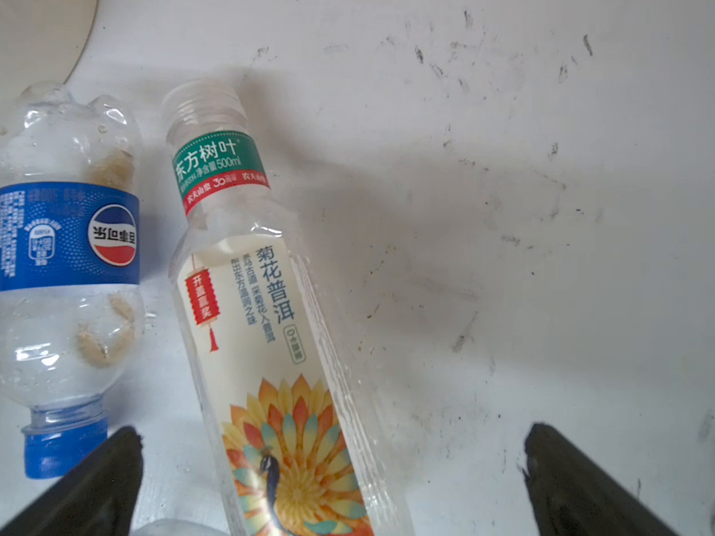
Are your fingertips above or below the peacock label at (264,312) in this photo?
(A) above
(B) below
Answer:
(B) below
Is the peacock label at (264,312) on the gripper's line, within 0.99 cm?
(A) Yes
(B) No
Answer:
(B) No
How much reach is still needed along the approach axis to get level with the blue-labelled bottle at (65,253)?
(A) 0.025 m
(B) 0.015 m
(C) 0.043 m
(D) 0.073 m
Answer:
(D) 0.073 m
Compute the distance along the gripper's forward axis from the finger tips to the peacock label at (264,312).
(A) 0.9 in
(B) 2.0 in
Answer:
(B) 2.0 in
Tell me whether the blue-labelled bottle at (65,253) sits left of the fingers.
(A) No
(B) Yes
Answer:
(B) Yes
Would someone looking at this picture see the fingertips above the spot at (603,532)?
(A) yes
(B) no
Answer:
(A) yes
